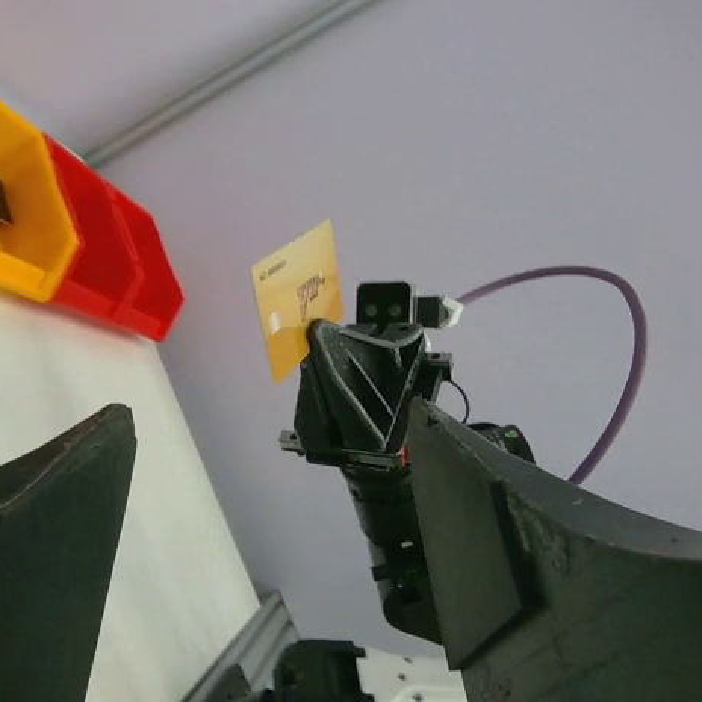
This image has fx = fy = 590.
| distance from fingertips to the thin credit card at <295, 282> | 5.3 in |
